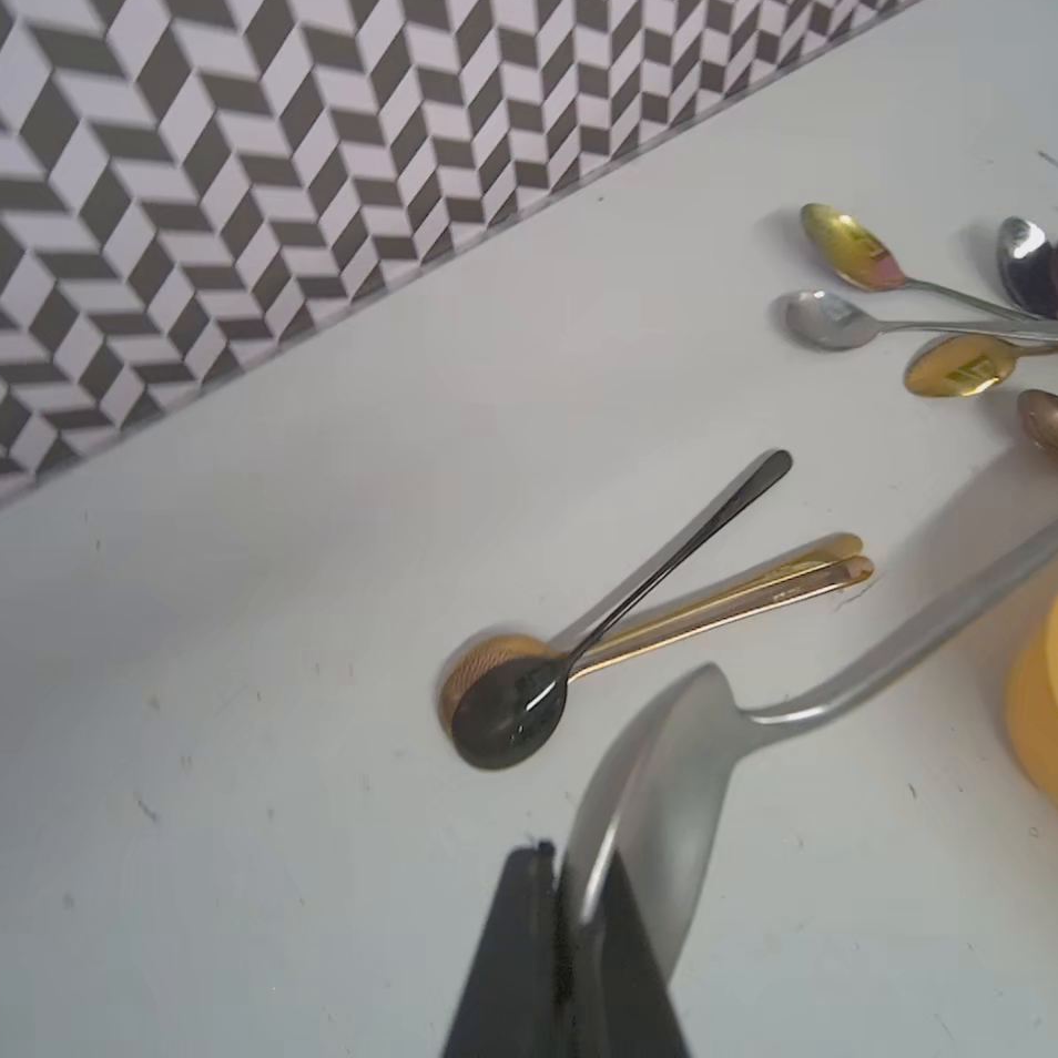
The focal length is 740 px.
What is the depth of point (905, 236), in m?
0.455
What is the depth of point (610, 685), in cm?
33.9
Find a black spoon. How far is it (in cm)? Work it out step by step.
Position in the image: (509, 709)
Edge pixels: (463, 758), (771, 451)
Size in pixels = sqrt((771 - 463)**2 + (758 - 451)**2) = 435 px
Physical size ~ 20.8 cm
Distance = focal length * physical size / size in pixels = 740 * 20.8 / 435 = 35.4 cm
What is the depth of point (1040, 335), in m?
0.399
